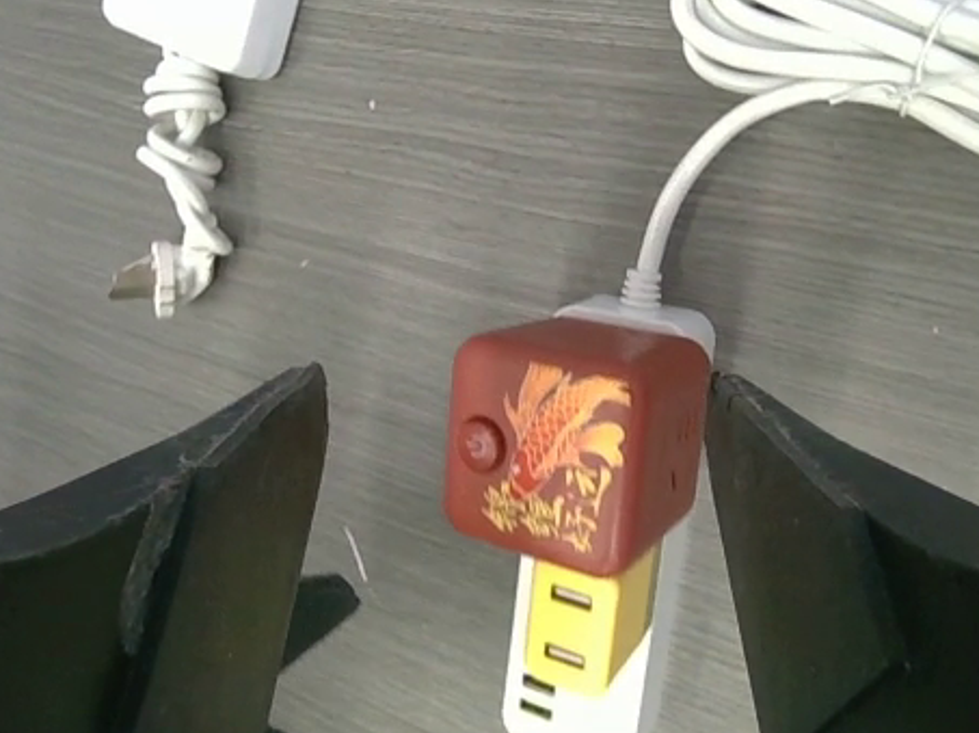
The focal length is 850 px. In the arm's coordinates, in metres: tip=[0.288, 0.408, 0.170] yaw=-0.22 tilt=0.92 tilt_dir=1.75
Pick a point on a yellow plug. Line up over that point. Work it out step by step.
Yellow plug: pixel (588, 630)
Going straight down, the gripper lands at: (649, 350)
Error right in the image: about -0.017 m
Error up in the image: about -0.079 m
Image right, in the arm's axes = (cos(yaw), sin(yaw)) = (cos(-0.22), sin(-0.22)) = (0.976, -0.218)
Image up, in the arm's axes = (-sin(yaw), cos(yaw)) = (0.218, 0.976)
Move = error right * image right + error up * image up = -0.017 * (0.976, -0.218) + (-0.079) * (0.218, 0.976) = (-0.034, -0.073) m
Target = tip + move = (0.288, 0.408) + (-0.034, -0.073) = (0.254, 0.335) m
Distance to move = sqrt((-0.034)^2 + (-0.073)^2) = 0.081 m
Lined up before the move (within 0.02 m)? 0.081 >= 0.02, so no
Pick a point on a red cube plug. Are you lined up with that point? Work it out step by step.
Red cube plug: pixel (578, 435)
Going straight down, the gripper lands at: (649, 350)
Error right in the image: about -0.013 m
Error up in the image: about -0.020 m
Image right, in the arm's axes = (cos(yaw), sin(yaw)) = (cos(-0.22), sin(-0.22)) = (0.976, -0.218)
Image up, in the arm's axes = (-sin(yaw), cos(yaw)) = (0.218, 0.976)
Move = error right * image right + error up * image up = -0.013 * (0.976, -0.218) + (-0.020) * (0.218, 0.976) = (-0.017, -0.017) m
Target = tip + move = (0.288, 0.408) + (-0.017, -0.017) = (0.271, 0.391) m
Distance to move = sqrt((-0.017)^2 + (-0.017)^2) = 0.024 m
Lined up (within 0.02 m)? 0.024 >= 0.02, so no
